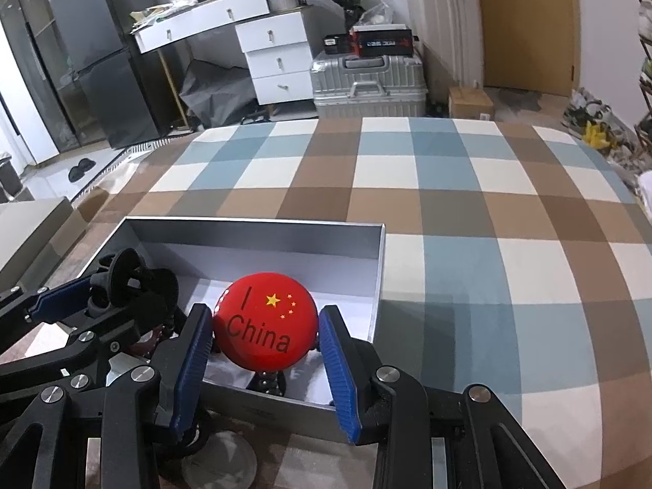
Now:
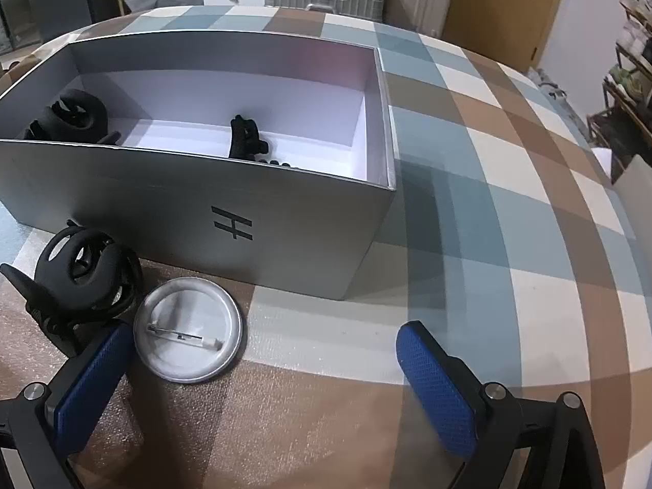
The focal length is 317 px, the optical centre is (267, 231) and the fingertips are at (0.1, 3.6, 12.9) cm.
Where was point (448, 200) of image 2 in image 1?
[468, 335]
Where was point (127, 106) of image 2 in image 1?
[187, 268]
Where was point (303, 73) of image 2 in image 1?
[323, 250]
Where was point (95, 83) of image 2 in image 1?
[157, 250]
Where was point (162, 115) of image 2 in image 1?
[217, 276]
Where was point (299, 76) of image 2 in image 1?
[321, 251]
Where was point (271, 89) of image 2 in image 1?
[301, 261]
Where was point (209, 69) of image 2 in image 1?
[248, 248]
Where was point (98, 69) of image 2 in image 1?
[157, 241]
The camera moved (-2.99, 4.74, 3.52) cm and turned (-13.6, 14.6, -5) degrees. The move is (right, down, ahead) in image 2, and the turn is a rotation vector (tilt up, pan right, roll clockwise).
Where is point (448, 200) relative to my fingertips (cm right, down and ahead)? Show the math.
Same point in image 1: (468, 335)
Lens distortion: too large to triangulate
Depth by eye ≈ 15.5 cm
Right of the camera ≈ 10.1 cm
Down from the camera ≈ -1.8 cm
Offset = (right, down, depth) - fingertips = (10.1, -1.8, 15.5) - (0.1, 3.6, 12.9) = (10.0, -5.4, 2.6) cm
Between the fingers? no
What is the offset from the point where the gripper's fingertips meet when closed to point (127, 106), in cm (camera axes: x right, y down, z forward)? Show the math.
Same point in image 1: (187, 268)
Lens distortion: too large to triangulate
Depth by eye ≈ 17.9 cm
Right of the camera ≈ -9.1 cm
Down from the camera ≈ -8.1 cm
Offset = (right, down, depth) - fingertips = (-9.1, -8.1, 17.9) - (0.1, 3.6, 12.9) = (-9.2, -11.7, 5.0) cm
Between the fingers? no
